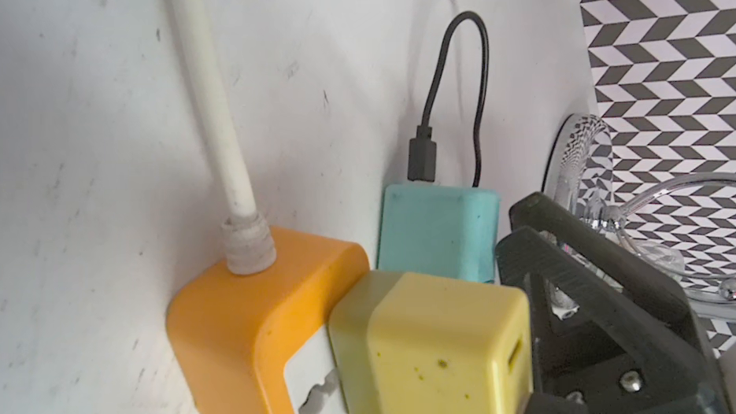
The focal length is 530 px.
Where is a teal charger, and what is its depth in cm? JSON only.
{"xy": [434, 221], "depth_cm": 20.5}
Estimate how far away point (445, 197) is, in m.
0.203
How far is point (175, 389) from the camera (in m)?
0.143
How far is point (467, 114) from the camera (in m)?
0.281
